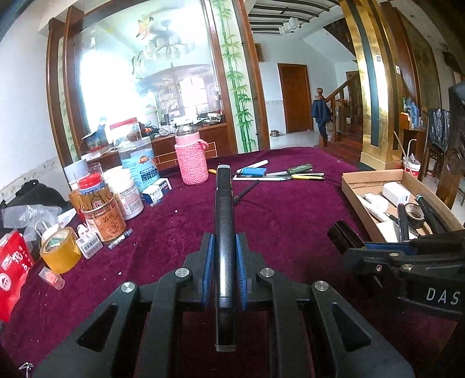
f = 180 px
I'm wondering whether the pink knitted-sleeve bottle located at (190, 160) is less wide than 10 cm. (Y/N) Y
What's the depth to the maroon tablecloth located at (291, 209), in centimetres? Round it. 33 cm
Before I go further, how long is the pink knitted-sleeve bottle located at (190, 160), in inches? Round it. 7 in
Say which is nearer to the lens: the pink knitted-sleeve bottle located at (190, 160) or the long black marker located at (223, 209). the long black marker
